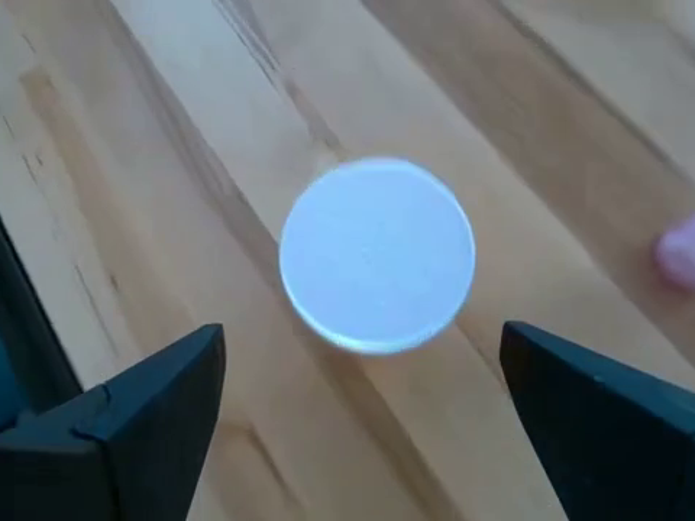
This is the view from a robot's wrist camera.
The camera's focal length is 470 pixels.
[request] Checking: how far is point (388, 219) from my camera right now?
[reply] The depth is 10.9 cm.
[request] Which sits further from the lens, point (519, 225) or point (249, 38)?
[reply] Point (249, 38) is further.
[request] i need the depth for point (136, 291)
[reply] Close to 18.4 cm.
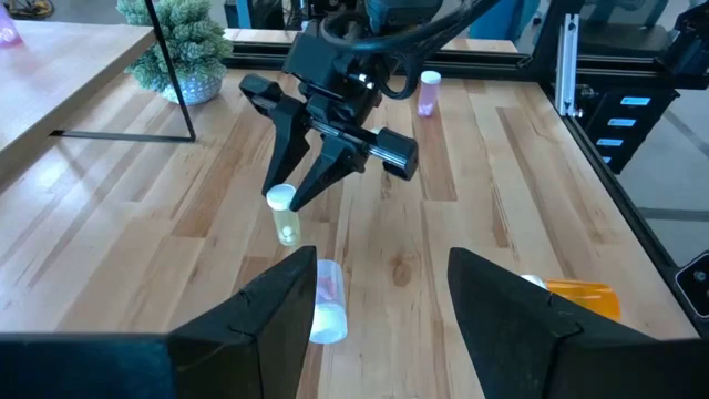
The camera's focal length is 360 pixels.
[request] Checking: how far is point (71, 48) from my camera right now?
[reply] The depth is 33.7 cm.
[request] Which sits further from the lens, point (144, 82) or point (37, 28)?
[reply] Point (144, 82) is further.
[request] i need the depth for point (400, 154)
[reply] Close to 30.2 cm.
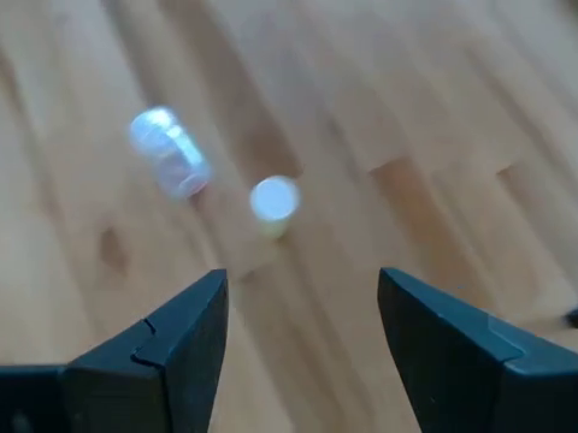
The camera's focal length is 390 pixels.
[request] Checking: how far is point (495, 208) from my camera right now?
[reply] The depth is 30.5 cm.
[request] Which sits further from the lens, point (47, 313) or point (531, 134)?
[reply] Point (531, 134) is further.
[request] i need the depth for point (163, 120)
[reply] Close to 27.5 cm.
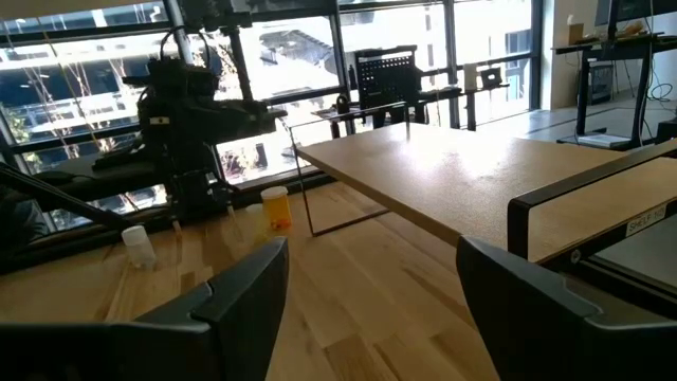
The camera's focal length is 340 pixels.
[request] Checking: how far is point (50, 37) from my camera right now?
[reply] The depth is 286.1 cm.
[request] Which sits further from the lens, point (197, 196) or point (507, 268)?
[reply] Point (197, 196) is further.
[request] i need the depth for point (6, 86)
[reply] Close to 275.5 cm.
